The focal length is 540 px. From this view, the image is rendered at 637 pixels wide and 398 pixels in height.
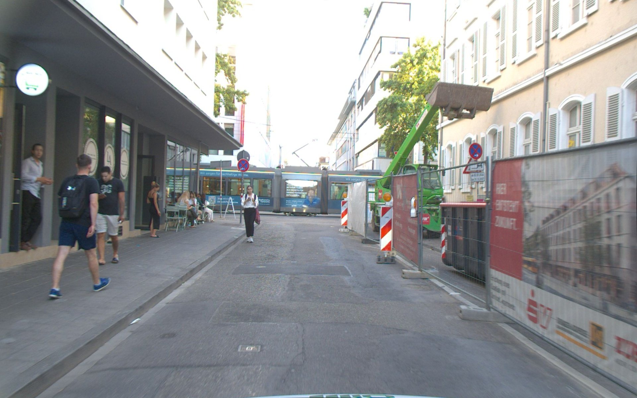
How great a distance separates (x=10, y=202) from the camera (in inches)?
339

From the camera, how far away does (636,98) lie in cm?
1151

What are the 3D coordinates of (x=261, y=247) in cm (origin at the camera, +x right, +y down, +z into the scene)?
(-174, 137, 1495)

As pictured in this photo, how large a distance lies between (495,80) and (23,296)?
1712cm

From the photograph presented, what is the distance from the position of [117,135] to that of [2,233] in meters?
5.79

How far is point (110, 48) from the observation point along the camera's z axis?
9.02 meters

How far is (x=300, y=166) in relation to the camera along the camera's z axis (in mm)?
39377

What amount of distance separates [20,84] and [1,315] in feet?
13.7

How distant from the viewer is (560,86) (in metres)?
14.6

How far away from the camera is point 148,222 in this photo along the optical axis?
57.9 ft

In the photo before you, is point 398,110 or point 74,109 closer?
point 74,109

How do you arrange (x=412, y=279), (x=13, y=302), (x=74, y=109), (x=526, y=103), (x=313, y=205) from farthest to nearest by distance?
(x=313, y=205) > (x=526, y=103) > (x=74, y=109) > (x=412, y=279) > (x=13, y=302)

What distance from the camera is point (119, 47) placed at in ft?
30.2

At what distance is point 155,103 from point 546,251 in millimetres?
11762

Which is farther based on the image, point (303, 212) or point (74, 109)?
point (303, 212)

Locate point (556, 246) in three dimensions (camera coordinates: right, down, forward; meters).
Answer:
(2.27, 0.47, 5.21)

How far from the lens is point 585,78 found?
524 inches

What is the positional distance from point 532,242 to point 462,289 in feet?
11.9

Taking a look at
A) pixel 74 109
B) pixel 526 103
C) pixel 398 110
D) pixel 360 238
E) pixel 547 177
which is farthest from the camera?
pixel 398 110

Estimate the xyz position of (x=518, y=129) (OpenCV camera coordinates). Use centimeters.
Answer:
(628, -203, 1731)

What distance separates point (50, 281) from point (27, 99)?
12.1 ft

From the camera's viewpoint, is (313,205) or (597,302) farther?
(313,205)

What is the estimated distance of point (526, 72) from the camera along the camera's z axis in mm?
16832
